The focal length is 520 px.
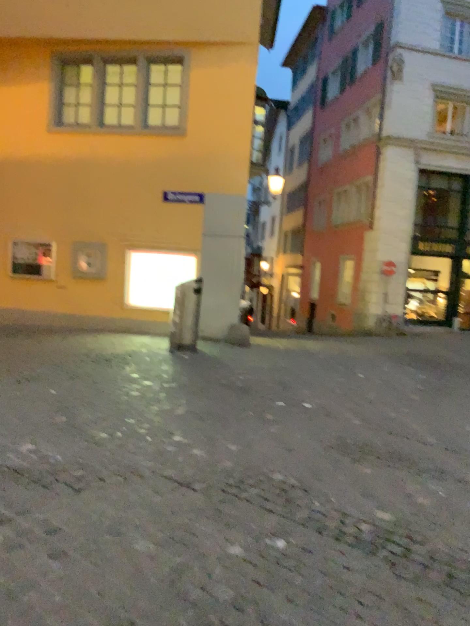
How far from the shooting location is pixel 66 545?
239cm

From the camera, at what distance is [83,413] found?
14.6ft

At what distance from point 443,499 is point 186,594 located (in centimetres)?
185

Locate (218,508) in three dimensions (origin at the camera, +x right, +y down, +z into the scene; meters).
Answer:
(-0.09, 1.11, 2.85)

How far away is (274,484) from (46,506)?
1.33 meters

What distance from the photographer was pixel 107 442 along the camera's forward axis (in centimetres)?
380

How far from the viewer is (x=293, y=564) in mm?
2326

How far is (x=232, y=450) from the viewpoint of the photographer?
3.81 metres

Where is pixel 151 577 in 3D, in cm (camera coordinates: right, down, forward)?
(-34, 113, 218)

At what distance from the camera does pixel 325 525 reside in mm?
2717

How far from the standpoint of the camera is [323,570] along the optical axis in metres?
2.31

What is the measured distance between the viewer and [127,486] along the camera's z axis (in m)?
3.08

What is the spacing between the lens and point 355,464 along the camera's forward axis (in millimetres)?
3670

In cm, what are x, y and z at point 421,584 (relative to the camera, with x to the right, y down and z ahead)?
(81, 120, 225)

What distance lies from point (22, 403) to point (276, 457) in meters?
2.38
